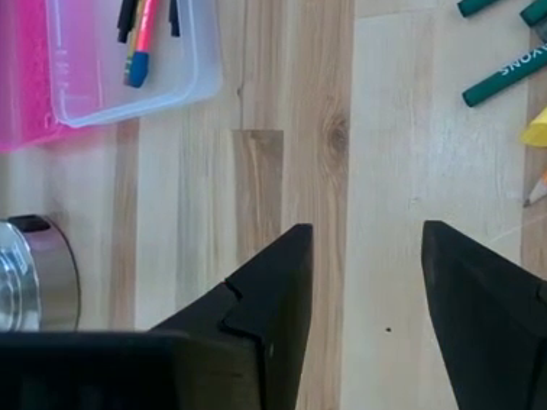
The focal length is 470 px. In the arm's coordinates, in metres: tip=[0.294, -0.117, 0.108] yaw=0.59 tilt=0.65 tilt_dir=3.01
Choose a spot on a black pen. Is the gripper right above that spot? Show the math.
Black pen: pixel (123, 26)
Where the gripper would land: (481, 219)
Error right in the picture: about -0.238 m
Error up in the picture: about 0.130 m
Picture right, in the arm's axes = (cos(yaw), sin(yaw)) = (cos(0.59), sin(0.59)) = (0.831, 0.556)
Picture up, in the arm's axes = (-sin(yaw), cos(yaw)) = (-0.556, 0.831)
Move = error right * picture right + error up * picture up = -0.238 * (0.831, 0.556) + 0.130 * (-0.556, 0.831) = (-0.270, -0.024) m
New position = tip + move = (0.294, -0.117) + (-0.270, -0.024) = (0.024, -0.141) m
Distance to move = sqrt((-0.270)^2 + (-0.024)^2) = 0.271 m
Lined up (within 0.02 m)? 0.271 >= 0.02, so no
